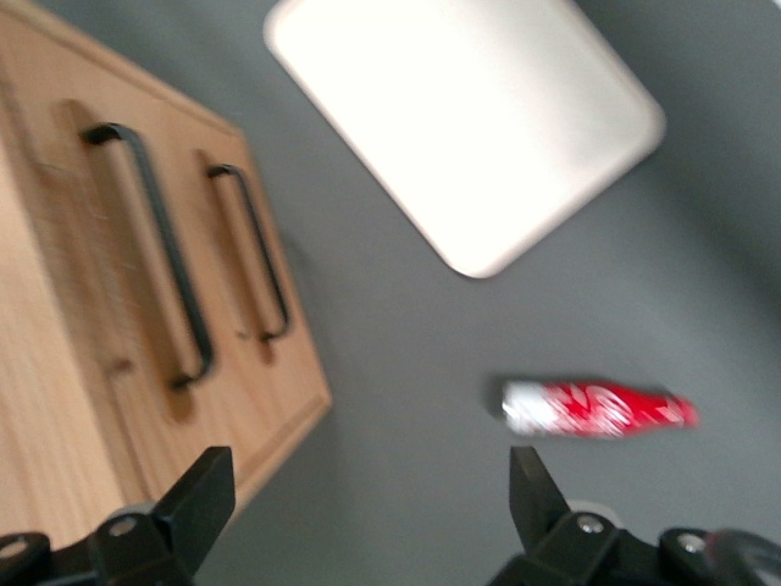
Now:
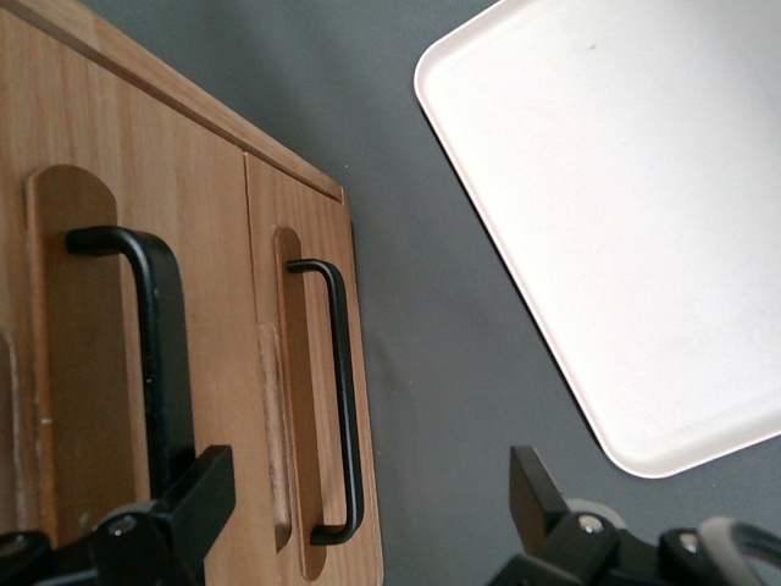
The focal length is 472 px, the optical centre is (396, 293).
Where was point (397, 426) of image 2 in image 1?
[316, 291]
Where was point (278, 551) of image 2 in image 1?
[242, 338]
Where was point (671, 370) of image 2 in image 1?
[484, 204]
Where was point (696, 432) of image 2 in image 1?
[507, 240]
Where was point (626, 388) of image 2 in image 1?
[459, 223]
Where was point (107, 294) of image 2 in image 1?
[111, 168]
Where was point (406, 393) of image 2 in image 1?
[317, 266]
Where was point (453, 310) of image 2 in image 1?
[336, 199]
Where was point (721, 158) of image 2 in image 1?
[486, 55]
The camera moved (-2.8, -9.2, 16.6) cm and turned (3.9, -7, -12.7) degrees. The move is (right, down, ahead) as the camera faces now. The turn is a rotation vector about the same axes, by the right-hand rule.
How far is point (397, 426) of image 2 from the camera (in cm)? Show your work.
Same point in image 1: (316, 291)
Lens distortion: small
Corrected for the turn = (316, 291) rotated by (-3.9, 7, 12.7) degrees = (373, 312)
Shift in y = 312 - 426 = -114 px
Pixels from centre = 312 - 293 = 19 px
Depth = (focal length * move down - pixels from centre * move ahead) / shift = (472 * (-9.2) - 19 * 16.6) / (-114) = (-4342.4 - 315.4) / (-114) = -4657.8 / (-114) = 40.9 cm
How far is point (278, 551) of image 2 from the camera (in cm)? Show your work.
Same point in image 1: (242, 338)
Lens distortion: small
Corrected for the turn = (242, 338) rotated by (-3.9, 7, 12.7) degrees = (293, 341)
Shift in y = 341 - 551 = -210 px
Pixels from centre = 341 - 293 = 48 px
Depth = (focal length * move down - pixels from centre * move ahead) / shift = (472 * (-9.2) - 48 * 16.6) / (-210) = (-4342.4 - 796.8) / (-210) = -5139.2 / (-210) = 24.5 cm
